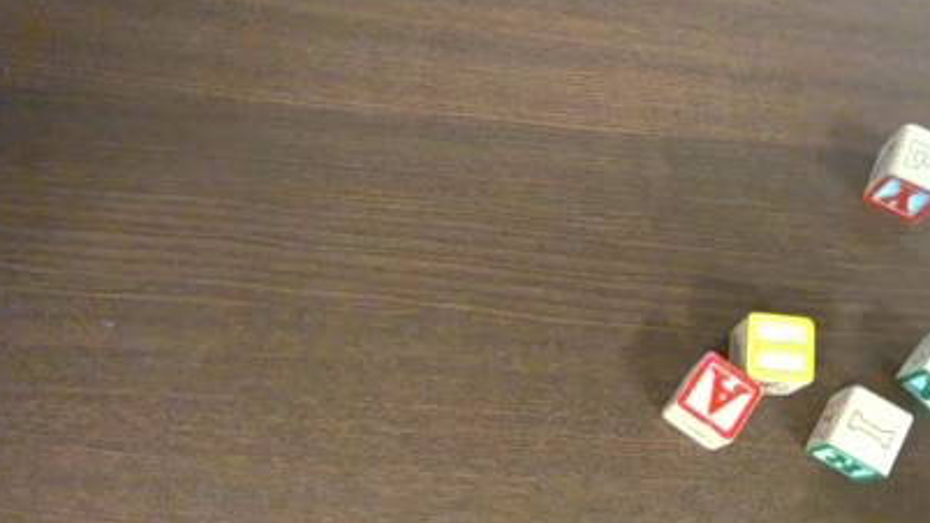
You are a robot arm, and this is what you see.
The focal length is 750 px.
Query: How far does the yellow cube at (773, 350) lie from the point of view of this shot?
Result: 33 cm
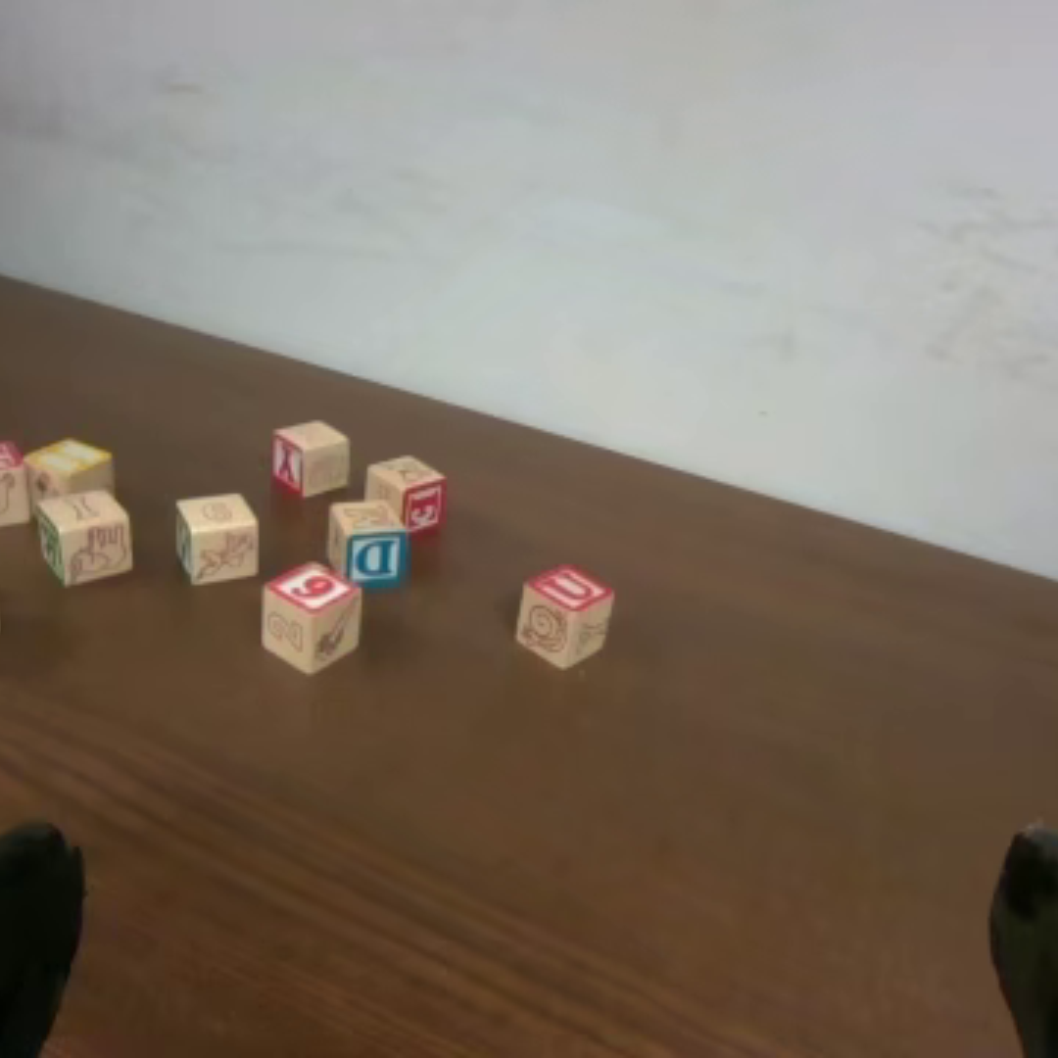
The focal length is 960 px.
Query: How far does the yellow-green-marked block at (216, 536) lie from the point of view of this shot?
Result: 43 cm
